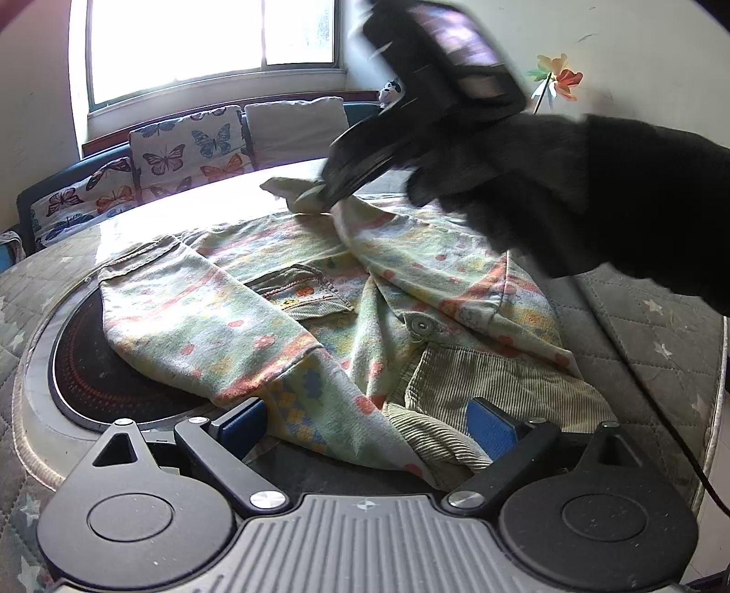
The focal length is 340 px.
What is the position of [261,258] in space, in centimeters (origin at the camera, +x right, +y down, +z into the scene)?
(-9.2, -5.3, 27.8)

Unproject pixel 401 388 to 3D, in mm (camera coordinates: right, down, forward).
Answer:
(16, 33, 162)

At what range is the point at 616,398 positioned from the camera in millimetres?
163

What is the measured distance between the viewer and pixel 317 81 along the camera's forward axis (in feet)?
7.20

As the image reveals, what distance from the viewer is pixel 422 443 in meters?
0.13

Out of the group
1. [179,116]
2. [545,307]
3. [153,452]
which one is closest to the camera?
[153,452]

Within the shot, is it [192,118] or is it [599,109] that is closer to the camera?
[599,109]

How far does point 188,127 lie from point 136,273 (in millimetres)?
1482

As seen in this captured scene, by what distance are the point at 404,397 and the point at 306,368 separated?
0.158ft

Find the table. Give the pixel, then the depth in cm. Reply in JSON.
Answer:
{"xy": [648, 329], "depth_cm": 21.5}

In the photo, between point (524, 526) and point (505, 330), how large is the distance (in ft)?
0.49

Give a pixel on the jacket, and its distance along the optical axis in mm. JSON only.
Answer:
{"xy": [329, 319], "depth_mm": 205}

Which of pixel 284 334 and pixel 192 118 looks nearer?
pixel 284 334

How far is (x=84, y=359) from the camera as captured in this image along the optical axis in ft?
0.60

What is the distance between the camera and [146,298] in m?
0.24

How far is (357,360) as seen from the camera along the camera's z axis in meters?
0.17

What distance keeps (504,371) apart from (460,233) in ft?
0.54

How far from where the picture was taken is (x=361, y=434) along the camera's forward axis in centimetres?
13.3

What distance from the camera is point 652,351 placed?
0.19 m
